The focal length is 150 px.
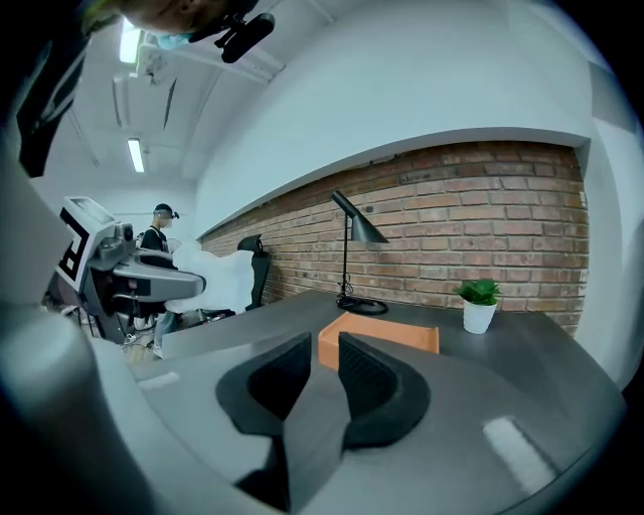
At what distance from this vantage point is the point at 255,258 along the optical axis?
117.8 cm

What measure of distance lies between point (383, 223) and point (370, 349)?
691 millimetres

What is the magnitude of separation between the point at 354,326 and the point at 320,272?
0.59 metres

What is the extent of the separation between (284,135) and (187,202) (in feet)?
14.62

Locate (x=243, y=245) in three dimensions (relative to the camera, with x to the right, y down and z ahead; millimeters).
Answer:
(-666, -96, 1225)

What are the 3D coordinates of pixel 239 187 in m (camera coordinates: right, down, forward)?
(-0.807, -0.698, 1.347)

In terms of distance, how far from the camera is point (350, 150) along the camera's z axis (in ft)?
1.97

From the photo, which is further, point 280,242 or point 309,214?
point 280,242

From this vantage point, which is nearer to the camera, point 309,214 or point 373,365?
point 373,365

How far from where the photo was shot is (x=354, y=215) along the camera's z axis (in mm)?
596

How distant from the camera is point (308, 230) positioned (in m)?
0.98

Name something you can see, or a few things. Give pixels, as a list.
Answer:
- box [387,337]

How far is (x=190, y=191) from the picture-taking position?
3.46m

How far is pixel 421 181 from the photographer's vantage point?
55.2 cm

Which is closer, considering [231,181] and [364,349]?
[364,349]

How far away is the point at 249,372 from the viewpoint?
0.05 m

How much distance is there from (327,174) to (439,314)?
86.5 cm

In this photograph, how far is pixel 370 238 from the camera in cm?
54.6
